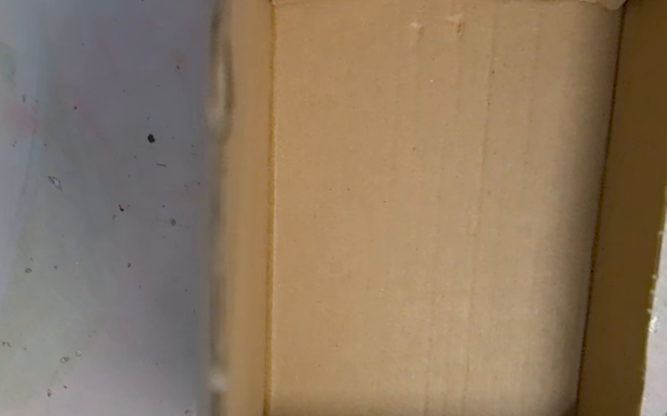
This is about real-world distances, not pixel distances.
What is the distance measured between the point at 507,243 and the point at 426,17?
9.6cm

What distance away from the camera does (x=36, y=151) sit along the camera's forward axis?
0.26 m

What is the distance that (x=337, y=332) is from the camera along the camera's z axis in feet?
0.90

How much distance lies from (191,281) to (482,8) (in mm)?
171

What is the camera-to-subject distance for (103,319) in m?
0.28

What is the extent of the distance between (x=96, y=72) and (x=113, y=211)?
0.211 ft

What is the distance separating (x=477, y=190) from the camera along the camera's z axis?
0.27 meters

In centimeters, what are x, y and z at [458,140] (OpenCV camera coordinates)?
(4.9, -2.6, 26.2)

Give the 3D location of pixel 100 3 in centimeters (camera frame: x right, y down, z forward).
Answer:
(-11.0, -8.9, 25.1)

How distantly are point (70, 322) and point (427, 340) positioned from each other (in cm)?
17.5

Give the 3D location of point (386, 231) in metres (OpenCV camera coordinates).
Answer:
(0.019, 0.010, 0.266)

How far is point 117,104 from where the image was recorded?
25.9 centimetres

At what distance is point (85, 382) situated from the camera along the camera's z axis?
11.24 inches

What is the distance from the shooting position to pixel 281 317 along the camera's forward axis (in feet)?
0.89

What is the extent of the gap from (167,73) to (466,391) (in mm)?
192

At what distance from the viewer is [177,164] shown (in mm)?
265

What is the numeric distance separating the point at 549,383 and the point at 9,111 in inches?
10.92

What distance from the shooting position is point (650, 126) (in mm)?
244
